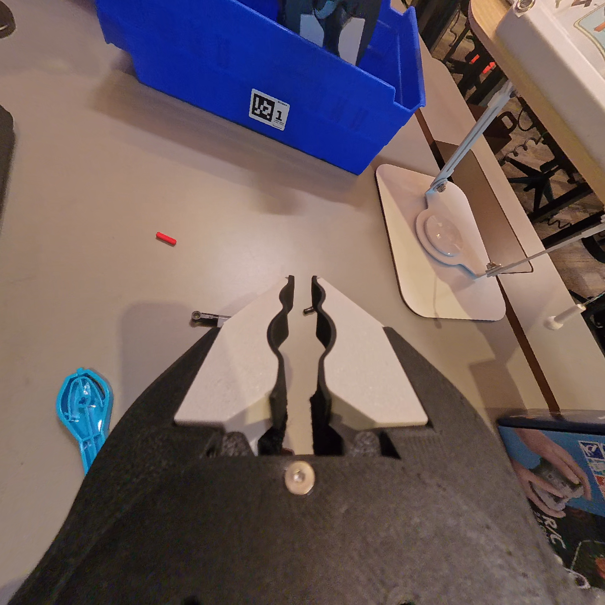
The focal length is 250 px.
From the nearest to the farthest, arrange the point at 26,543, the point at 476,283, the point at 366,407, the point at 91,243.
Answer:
the point at 366,407 < the point at 26,543 < the point at 91,243 < the point at 476,283

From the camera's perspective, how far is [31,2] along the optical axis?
0.254m

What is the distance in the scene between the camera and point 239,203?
0.256 meters

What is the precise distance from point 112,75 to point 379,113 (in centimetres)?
27.3

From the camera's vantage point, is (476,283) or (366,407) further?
(476,283)

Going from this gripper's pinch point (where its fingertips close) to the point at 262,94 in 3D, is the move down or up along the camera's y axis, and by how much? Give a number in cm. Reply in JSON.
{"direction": "up", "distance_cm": 19.7}

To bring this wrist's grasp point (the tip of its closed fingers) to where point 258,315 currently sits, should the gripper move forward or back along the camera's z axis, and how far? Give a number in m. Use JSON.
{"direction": "back", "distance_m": 0.053}

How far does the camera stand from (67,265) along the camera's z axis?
18.6 cm

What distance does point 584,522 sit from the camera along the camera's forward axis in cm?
20.5

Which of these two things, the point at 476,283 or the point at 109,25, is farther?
the point at 476,283

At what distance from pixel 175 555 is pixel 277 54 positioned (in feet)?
1.037

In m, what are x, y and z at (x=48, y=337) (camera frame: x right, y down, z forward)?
(-0.168, 0.023, 0.167)

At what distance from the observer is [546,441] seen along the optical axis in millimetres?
226

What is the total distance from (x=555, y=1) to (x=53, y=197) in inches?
16.07

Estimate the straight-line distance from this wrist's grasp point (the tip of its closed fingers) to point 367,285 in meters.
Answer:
0.141

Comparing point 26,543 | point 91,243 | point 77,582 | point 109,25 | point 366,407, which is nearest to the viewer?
point 77,582

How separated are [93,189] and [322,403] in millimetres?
261

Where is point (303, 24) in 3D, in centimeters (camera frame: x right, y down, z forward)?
(0.1, -26.0, 23.8)

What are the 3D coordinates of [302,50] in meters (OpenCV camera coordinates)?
(0.000, -0.216, 0.218)

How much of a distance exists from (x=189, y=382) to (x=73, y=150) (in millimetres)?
266

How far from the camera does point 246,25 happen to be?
0.682 feet

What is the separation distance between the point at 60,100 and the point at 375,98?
11.35 inches

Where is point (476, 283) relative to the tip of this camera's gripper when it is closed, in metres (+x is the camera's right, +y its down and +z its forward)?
(0.227, -0.010, 0.180)

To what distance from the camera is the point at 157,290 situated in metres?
0.201

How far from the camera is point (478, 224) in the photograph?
389 millimetres

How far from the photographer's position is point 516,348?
0.319 m

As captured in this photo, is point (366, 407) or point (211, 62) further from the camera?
point (211, 62)
